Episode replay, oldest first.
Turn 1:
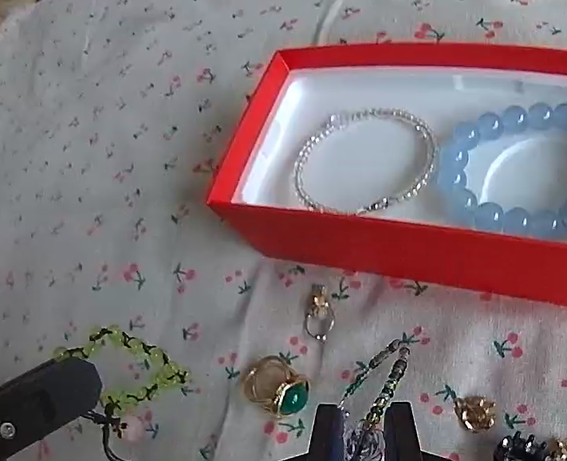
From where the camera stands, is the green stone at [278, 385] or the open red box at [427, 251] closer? The open red box.
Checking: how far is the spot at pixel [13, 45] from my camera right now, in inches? Roughly 23.5 in.
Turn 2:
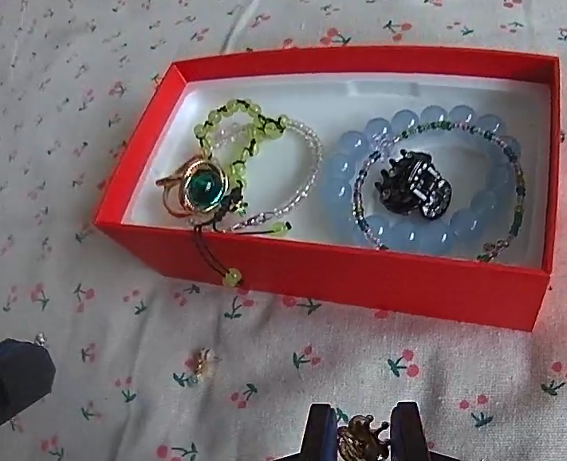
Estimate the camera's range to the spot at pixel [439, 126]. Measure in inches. Roughly 6.7 in.
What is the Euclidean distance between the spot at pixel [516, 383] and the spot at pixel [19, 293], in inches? Roughly 10.6 in.
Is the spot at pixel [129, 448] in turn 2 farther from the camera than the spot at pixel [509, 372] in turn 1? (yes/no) Yes.
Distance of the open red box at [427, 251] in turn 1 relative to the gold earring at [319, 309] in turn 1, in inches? Roughly 2.6 in.
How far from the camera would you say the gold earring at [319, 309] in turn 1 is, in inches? Roughly 8.8 in.
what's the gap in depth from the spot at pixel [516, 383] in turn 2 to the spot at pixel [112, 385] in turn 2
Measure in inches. Roughly 2.4 in.
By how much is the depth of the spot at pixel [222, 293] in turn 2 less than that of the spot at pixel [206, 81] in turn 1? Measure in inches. 4.3 in.
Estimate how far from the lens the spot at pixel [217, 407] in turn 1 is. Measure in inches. Roughly 8.7 in.
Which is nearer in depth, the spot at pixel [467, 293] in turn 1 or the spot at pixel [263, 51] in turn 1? The spot at pixel [467, 293] in turn 1.
